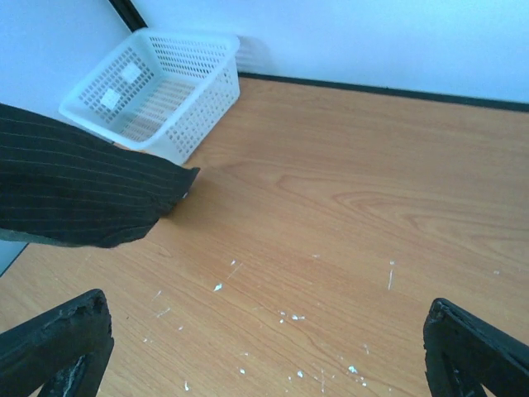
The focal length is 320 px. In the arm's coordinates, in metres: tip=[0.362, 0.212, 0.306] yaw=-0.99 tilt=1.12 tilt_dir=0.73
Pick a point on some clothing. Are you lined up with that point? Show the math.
Clothing: at (74, 190)
Spot straight below the gripper: (360, 389)
Error right in the picture ≈ -0.233 m
Error up in the picture ≈ 0.160 m
Picture right, in the arm's axes = (cos(yaw), sin(yaw)) = (cos(-0.99), sin(-0.99)) = (0.549, -0.836)
Picture up, in the arm's axes = (-sin(yaw), cos(yaw)) = (0.836, 0.549)
Move = error right × picture right + error up × picture up = -0.233 × (0.549, -0.836) + 0.160 × (0.836, 0.549) = (0.006, 0.283) m
New position = tip + move = (0.362, 0.212) + (0.006, 0.283) = (0.368, 0.495) m
Distance to move = √(0.006² + 0.283²) = 0.283 m
Lined up (within 0.02 m)? 0.283 ≥ 0.02, so no
